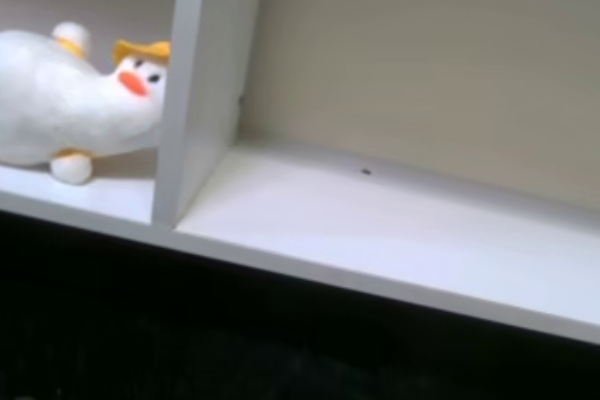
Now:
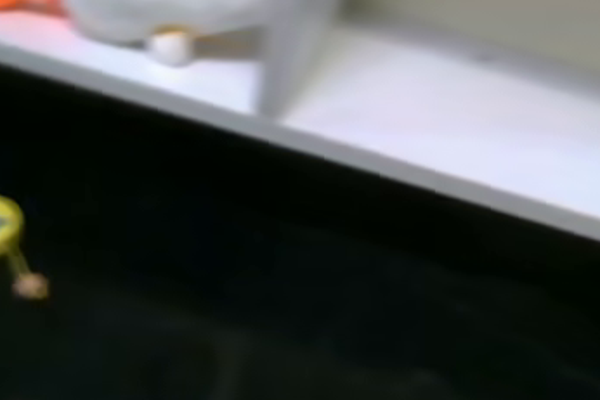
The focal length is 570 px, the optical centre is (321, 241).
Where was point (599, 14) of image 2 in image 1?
[462, 132]
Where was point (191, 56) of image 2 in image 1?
[90, 175]
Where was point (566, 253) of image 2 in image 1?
[463, 343]
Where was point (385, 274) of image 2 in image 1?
[290, 373]
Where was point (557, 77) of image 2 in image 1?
[434, 185]
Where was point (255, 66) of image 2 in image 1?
[154, 183]
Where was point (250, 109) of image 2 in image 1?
[148, 220]
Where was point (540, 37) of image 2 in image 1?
[416, 153]
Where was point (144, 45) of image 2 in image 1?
[47, 167]
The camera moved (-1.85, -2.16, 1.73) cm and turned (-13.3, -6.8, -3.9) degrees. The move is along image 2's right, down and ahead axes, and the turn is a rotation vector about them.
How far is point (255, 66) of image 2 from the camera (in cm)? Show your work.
Same point in image 1: (154, 183)
Lens distortion: small
Corrected for the turn = (154, 183) rotated by (13.3, 6.8, 3.9) degrees = (228, 38)
Parallax in y = 38 - 66 = -28 px
Pixels from centre = 38 - 241 = -203 px
Depth = (focal length * move down - pixels from centre * move ahead) / parallax = (570 * (-2.16) - (-203) * 1.73) / (-28) = (-1231.2 - (-351.19)) / (-28) = -880.01 / (-28) = 31.4 cm
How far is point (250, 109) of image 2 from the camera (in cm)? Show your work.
Same point in image 1: (148, 220)
Lens distortion: small
Corrected for the turn = (148, 220) rotated by (13.3, 6.8, 3.9) degrees = (221, 77)
Parallax in y = 77 - 109 = -32 px
Pixels from centre = 77 - 241 = -164 px
Depth = (focal length * move down - pixels from centre * move ahead) / parallax = (570 * (-2.16) - (-164) * 1.73) / (-32) = (-1231.2 - (-283.72)) / (-32) = -947.48 / (-32) = 29.6 cm
